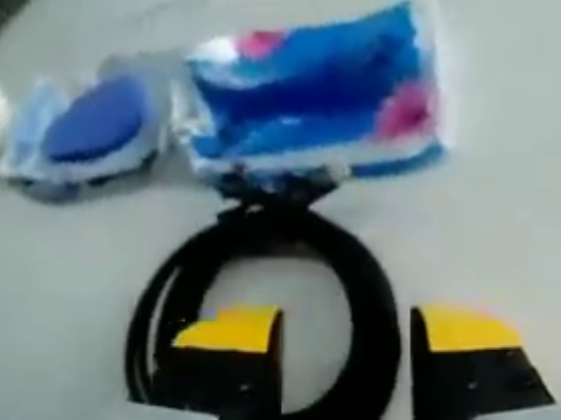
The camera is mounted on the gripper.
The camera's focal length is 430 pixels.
From the camera's viewpoint, the farther of pixel x=242, y=256 and pixel x=260, y=37 is pixel x=260, y=37.
Looking through the camera, pixel x=121, y=254 is about 22 centimetres away.
The distance between the camera and pixel x=441, y=135 comes out to 16 centimetres.
The real-world distance between pixel x=551, y=300 and pixel x=441, y=135 is approximately 8 centimetres.
The distance between the camera and pixel x=39, y=286 comes out to 23 centimetres.
